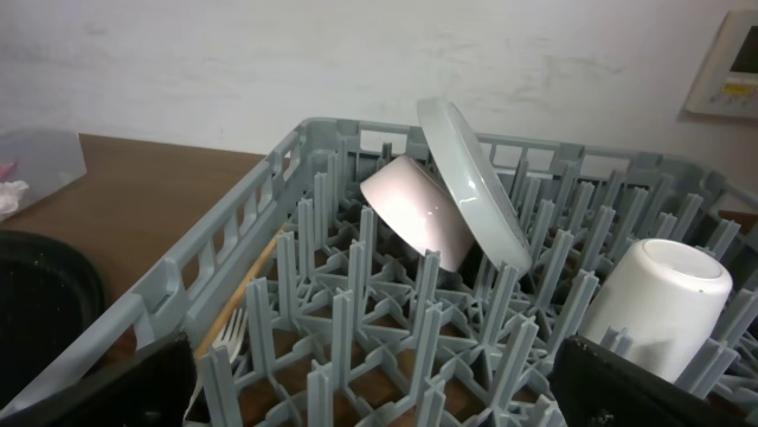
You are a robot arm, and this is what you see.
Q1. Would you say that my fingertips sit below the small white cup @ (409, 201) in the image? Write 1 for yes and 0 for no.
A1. 1.

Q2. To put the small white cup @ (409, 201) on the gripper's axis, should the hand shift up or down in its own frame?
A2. Down.

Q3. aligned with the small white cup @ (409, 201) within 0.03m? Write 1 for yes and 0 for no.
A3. 0

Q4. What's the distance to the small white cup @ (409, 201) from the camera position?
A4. 0.323m.

